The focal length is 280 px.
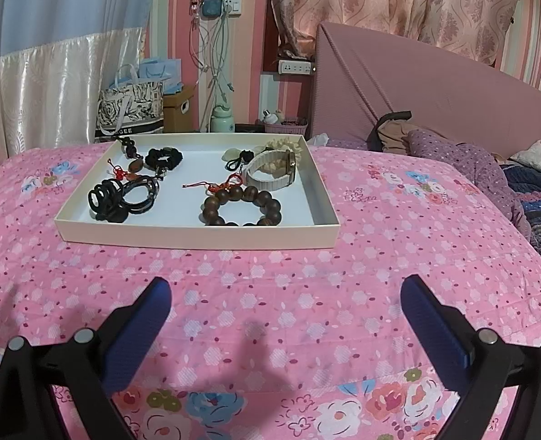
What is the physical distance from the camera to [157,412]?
6.25 inches

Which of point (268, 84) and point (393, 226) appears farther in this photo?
point (268, 84)

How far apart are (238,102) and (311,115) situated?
0.353m

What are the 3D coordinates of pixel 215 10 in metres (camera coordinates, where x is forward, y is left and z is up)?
(0.933, 0.251, 0.884)

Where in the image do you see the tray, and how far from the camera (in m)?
(193, 236), 0.282 m

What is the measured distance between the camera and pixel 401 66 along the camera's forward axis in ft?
3.421

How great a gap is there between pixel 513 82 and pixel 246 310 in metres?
1.907

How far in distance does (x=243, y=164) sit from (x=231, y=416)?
357 mm

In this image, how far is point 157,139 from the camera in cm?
44.6

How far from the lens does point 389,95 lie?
3.614 ft

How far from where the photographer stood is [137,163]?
1.360ft

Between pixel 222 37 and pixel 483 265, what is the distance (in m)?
1.248

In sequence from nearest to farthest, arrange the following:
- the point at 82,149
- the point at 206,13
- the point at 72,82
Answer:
1. the point at 82,149
2. the point at 72,82
3. the point at 206,13

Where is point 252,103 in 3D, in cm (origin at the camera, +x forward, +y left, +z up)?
(123.9, 9.1, 54.6)

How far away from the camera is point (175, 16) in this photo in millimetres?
953

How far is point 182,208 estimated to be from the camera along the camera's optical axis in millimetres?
347

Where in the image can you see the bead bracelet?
[243,208]

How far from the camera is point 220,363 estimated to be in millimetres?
199

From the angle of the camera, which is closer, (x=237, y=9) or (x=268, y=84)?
(x=237, y=9)
